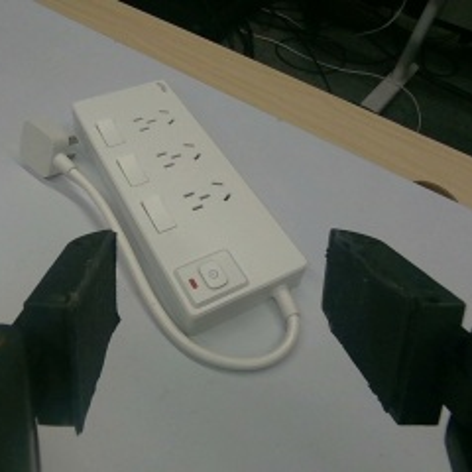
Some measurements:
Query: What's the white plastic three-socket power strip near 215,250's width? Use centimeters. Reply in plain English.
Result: Measured across, the white plastic three-socket power strip near 215,250 comes to 8.9 cm.
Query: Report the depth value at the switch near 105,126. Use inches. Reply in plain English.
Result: In camera coordinates, the switch near 105,126 has a depth of 13.1 in.
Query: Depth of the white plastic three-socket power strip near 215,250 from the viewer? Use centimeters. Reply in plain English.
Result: The white plastic three-socket power strip near 215,250 has a depth from the camera of 26.9 cm.
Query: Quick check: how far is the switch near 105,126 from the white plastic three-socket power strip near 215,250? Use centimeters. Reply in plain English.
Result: Measured point to point, the switch near 105,126 and the white plastic three-socket power strip near 215,250 are 14.0 cm apart.
